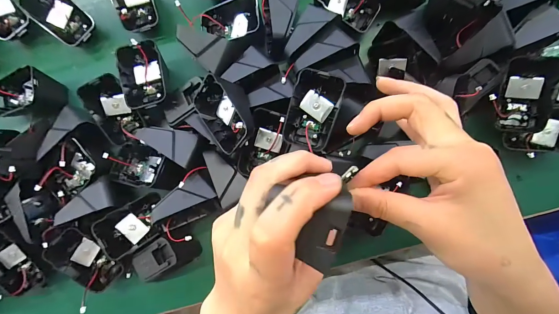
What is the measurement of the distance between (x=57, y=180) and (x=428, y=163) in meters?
0.367

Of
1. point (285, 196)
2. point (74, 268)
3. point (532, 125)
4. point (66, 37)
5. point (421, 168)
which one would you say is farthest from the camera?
point (66, 37)

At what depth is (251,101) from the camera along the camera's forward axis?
280 mm

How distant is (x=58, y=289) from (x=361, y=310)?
13.53 inches

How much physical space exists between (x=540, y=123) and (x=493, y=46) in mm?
87

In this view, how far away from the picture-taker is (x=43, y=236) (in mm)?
284

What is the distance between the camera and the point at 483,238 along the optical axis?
147 millimetres

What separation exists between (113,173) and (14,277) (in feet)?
0.497

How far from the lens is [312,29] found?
279 millimetres

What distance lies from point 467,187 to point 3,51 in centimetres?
51.4

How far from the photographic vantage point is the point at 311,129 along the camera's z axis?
26.2 centimetres

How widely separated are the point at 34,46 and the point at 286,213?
433mm

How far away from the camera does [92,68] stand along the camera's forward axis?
36.4 centimetres

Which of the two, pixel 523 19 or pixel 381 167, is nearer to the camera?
pixel 381 167

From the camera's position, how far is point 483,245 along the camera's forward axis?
0.149 m

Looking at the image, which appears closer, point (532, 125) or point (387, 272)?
point (532, 125)

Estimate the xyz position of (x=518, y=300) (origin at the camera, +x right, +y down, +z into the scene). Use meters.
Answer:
(0.148, 0.088, 0.164)

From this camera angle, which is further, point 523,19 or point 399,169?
point 523,19

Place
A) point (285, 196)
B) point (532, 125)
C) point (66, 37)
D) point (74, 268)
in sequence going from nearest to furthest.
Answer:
1. point (285, 196)
2. point (532, 125)
3. point (74, 268)
4. point (66, 37)

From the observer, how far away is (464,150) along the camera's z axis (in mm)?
151

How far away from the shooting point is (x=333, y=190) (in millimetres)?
127

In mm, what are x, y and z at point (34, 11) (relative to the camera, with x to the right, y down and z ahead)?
(-276, -164, 327)

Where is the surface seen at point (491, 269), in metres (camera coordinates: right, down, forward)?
(0.121, 0.064, 0.152)
